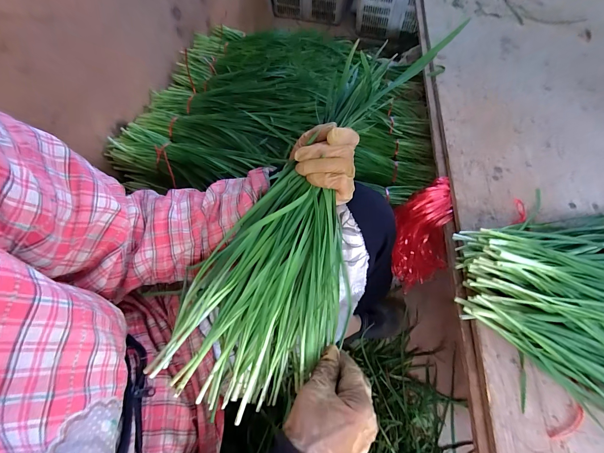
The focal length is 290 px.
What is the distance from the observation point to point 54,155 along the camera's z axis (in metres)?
0.243

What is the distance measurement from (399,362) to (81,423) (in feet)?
2.073

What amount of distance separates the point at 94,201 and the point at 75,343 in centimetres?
12.4

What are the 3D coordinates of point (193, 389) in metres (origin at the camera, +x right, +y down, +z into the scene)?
(-0.116, 0.173, 0.303)

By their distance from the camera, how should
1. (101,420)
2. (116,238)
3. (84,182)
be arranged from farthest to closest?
1. (116,238)
2. (84,182)
3. (101,420)

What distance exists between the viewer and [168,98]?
719mm

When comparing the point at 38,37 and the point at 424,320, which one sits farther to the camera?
the point at 424,320

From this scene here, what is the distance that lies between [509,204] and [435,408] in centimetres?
47.4

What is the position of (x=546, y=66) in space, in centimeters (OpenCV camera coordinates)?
(56.2, -36.7, 65.4)

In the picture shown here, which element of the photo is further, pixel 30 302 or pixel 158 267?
pixel 158 267

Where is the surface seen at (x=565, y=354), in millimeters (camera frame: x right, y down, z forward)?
(291, 142, 315)

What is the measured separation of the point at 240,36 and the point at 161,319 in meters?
0.928

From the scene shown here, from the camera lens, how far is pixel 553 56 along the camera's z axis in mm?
673

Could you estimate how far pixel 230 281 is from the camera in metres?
0.281

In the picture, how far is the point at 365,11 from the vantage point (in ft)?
4.508

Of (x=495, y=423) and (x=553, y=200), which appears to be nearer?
(x=495, y=423)

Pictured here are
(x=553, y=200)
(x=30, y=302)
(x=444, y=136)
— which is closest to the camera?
(x=30, y=302)

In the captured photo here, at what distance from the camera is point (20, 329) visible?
0.171 metres

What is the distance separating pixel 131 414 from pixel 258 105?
24.09 inches

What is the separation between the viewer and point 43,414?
0.586 ft

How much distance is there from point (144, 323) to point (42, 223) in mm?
159

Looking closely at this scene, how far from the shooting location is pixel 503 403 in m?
0.307

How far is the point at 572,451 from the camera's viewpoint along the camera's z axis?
0.286m
